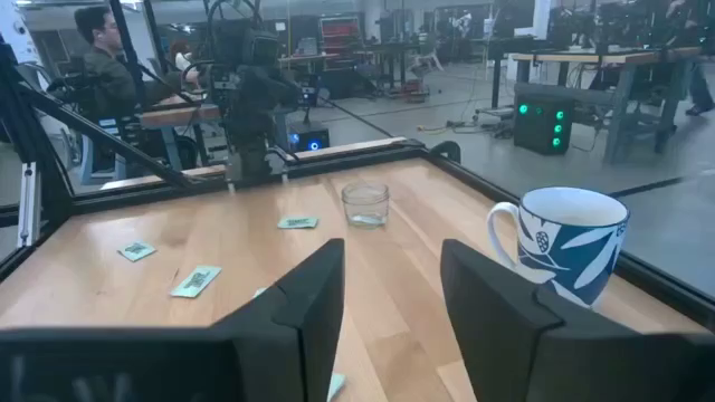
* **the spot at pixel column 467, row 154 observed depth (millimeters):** 3530
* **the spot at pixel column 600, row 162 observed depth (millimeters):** 3059
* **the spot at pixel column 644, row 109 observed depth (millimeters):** 3128
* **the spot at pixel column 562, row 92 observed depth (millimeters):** 3369
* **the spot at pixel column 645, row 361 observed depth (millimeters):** 40
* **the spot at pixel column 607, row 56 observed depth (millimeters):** 2339
